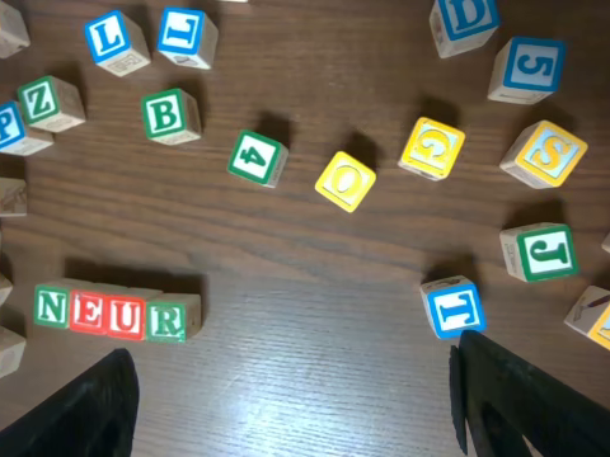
A mislabeled point sits on the blue-lettered cube at (x=188, y=36) although it was supposed to mark the yellow cube at (x=346, y=182). Is the mistake an offset to the right or left?
A: left
B: right
A
To set a block down between the yellow cube at (x=346, y=182) and the blue-lettered cube at (x=188, y=36) in the image, which side of the yellow cube at (x=346, y=182) should it go on, right or left?
A: left
B: right
A
